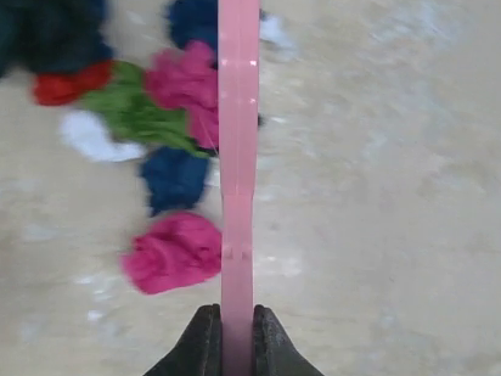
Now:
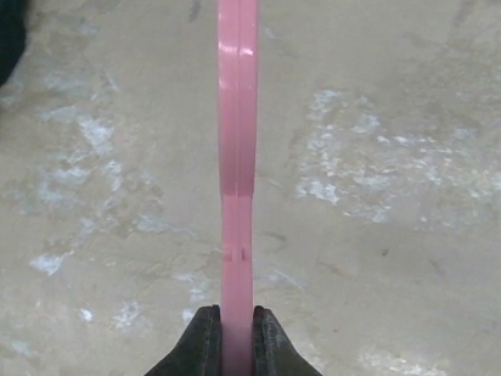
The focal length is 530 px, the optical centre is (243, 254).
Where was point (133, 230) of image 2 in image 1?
[20, 241]
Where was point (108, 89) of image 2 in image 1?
out of view
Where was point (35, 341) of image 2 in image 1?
out of view
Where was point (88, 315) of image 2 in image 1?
out of view
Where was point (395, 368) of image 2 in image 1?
[293, 324]
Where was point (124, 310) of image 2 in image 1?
[26, 323]
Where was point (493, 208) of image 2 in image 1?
[362, 175]
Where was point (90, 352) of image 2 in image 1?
out of view
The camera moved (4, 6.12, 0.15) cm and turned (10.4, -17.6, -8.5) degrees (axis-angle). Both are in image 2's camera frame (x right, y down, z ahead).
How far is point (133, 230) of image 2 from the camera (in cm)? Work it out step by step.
In image 1: (20, 241)
Lens distortion: small
Without the rotation = (20, 241) rotated by (-10.4, 17.6, 8.5) degrees = (191, 316)
Parallax in y = 316 - 230 = 86 px
Pixels from centre = 316 - 254 = 62 px
Depth = (focal length * move down - pixels from centre * move ahead) / parallax = (530 * 6.12 - 62 * 0.15) / 86 = (3243.6 - 9.3) / 86 = 3234.3 / 86 = 37.6 cm
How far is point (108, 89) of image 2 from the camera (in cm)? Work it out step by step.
In image 1: out of view, so can't triangulate
Depth ≈ 36.9 cm
